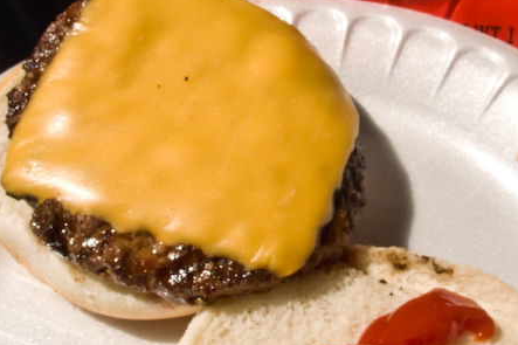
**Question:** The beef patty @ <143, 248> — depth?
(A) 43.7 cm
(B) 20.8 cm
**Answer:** (B)

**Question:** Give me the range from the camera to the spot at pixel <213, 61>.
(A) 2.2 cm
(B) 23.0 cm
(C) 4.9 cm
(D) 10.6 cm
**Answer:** (B)

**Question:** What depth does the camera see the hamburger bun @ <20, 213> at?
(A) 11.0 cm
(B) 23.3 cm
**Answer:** (B)

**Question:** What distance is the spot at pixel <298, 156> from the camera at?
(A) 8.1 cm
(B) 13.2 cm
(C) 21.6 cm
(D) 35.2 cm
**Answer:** (C)

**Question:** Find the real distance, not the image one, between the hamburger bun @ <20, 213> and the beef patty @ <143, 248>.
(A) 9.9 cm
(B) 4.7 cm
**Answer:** (B)

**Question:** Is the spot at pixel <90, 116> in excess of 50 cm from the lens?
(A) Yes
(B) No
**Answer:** (B)

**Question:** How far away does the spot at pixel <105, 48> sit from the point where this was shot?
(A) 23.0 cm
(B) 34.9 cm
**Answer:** (A)

